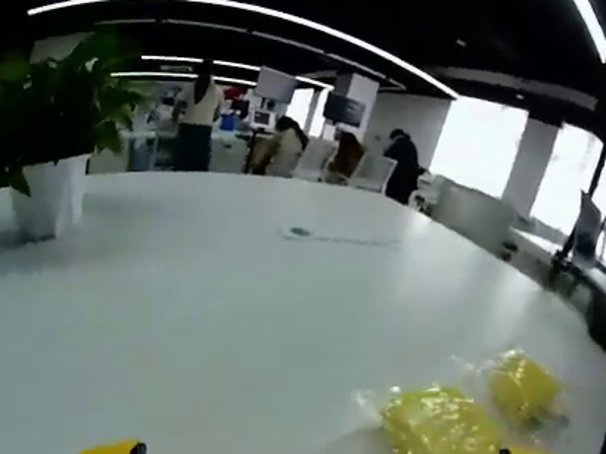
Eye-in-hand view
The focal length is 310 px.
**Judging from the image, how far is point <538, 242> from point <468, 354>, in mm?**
Best guess: 2210 millimeters.

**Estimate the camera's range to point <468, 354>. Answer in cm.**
About 31.4 centimeters from the camera.

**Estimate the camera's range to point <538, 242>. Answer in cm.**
187.2 centimeters, roughly.

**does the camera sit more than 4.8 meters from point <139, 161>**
No.

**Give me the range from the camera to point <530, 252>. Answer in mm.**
The camera is 1736 millimeters from point <530, 252>.

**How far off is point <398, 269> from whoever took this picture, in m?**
Around 0.513 meters.

